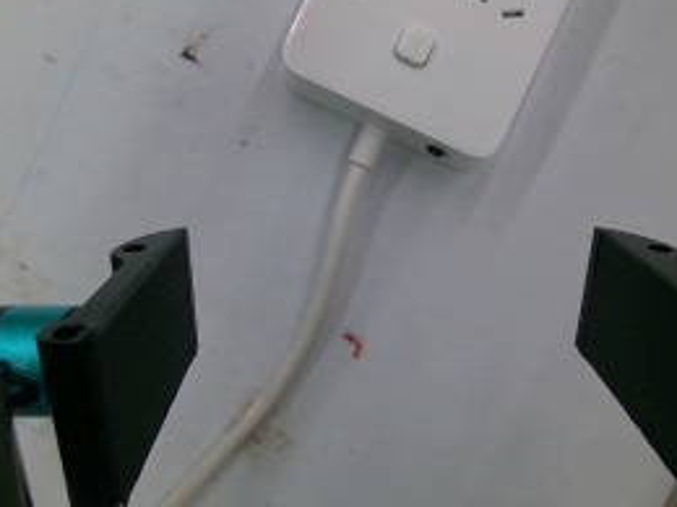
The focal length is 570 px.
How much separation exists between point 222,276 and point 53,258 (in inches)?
2.77

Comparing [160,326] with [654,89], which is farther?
[654,89]

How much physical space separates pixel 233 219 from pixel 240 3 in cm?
8.9

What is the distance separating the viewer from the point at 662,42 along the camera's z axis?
23.1 centimetres

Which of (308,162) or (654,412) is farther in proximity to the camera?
(308,162)

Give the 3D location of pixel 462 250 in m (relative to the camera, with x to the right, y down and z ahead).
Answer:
(0.051, -0.001, 0.231)

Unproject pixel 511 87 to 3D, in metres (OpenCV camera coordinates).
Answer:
(0.062, -0.060, 0.203)

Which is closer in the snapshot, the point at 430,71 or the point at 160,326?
the point at 160,326

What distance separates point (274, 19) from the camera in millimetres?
231

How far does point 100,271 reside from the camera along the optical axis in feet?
0.76

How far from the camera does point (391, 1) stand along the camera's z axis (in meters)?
0.20

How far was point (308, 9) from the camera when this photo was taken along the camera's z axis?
202 mm

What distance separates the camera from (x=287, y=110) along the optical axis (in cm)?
23.1

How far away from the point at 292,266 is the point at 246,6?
0.11m

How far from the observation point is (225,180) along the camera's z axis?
23.2 cm

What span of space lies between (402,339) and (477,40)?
118mm

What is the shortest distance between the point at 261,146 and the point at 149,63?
0.189 ft

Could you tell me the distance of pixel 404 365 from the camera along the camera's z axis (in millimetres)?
231

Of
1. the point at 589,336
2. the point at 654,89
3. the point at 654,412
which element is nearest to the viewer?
the point at 654,412

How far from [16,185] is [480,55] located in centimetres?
19.1

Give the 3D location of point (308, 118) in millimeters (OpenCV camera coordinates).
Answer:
(-12, -55, 231)

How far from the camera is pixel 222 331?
0.23m

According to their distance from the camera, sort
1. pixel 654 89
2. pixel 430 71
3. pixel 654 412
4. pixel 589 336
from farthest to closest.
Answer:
pixel 654 89 > pixel 430 71 > pixel 589 336 > pixel 654 412
